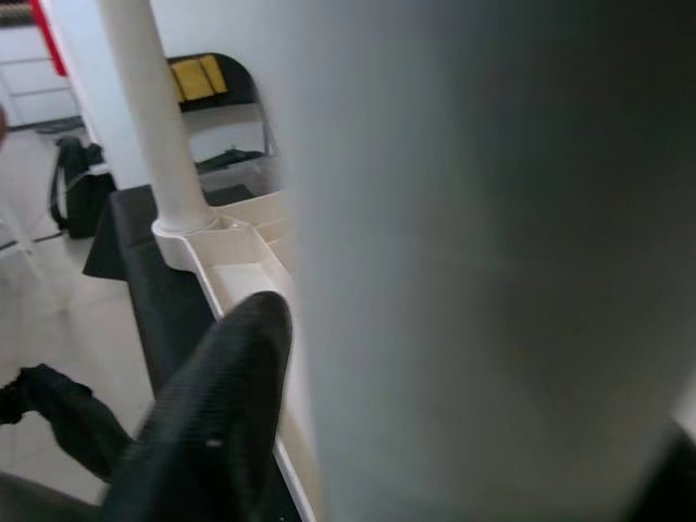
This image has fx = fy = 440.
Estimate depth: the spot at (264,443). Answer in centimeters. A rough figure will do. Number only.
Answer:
6
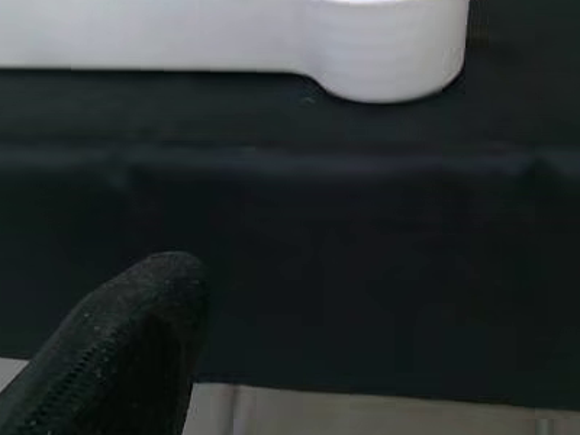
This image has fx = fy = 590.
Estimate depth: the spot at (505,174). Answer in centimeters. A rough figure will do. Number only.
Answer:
18
